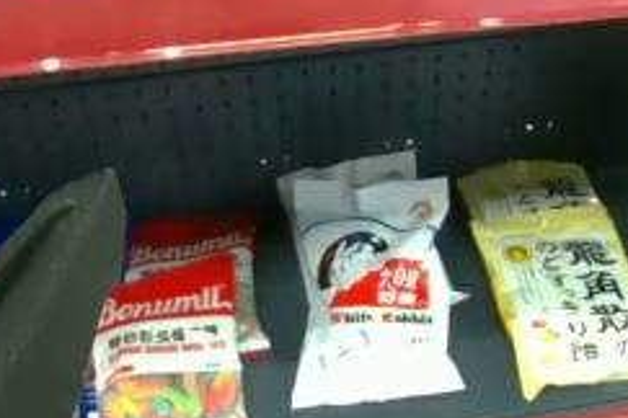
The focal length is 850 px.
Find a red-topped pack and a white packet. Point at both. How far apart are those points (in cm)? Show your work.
Red-topped pack: at (177, 241), depth ≈ 82.3 cm
White packet: at (365, 228), depth ≈ 76.3 cm
Difference in the image plane ≈ 18.4 cm
Depth difference = 82.3 - 76.3 = 6.0 cm
Straight-line distance = √(difference in the image plane² + depth difference²) = √(18.4² + 6.0²) = 19.4 cm
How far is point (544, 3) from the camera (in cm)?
39.0
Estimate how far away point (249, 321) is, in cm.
75.3
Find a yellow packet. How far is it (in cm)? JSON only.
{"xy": [577, 321], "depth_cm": 75.7}
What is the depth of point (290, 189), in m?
0.824
